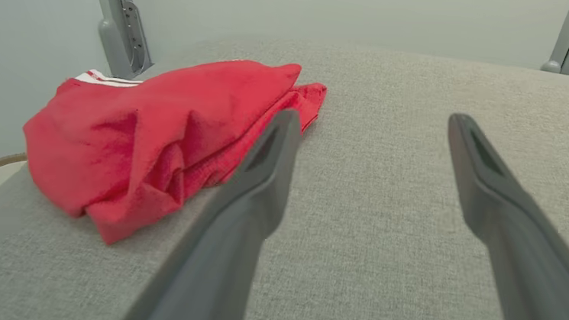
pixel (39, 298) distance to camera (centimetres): 23.6
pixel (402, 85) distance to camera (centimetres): 36.8
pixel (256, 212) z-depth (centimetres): 8.0
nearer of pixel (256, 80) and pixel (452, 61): pixel (256, 80)
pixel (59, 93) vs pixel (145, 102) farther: pixel (59, 93)
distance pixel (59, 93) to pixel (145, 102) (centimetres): 17.6
